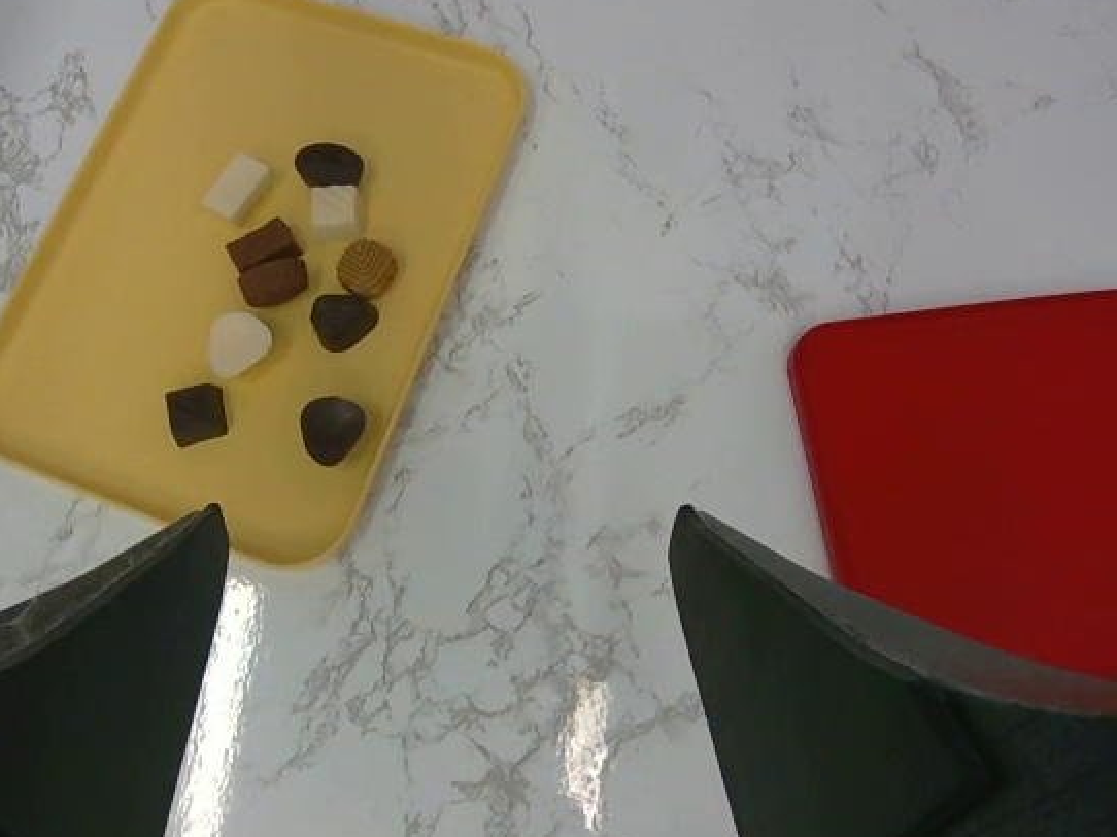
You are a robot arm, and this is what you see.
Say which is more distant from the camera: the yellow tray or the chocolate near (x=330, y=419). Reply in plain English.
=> Of the yellow tray and the chocolate near (x=330, y=419), the one with the larger depth is the yellow tray.
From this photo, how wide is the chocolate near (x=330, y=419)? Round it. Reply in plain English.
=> A gripper closing on the chocolate near (x=330, y=419) needs an opening of about 3 cm.
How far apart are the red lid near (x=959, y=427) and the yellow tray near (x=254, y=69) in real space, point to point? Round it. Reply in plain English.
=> Between the red lid near (x=959, y=427) and the yellow tray near (x=254, y=69), the distance is 42 cm.
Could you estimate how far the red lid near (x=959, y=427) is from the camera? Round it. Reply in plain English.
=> The red lid near (x=959, y=427) lies at roughly 38 cm from the camera.
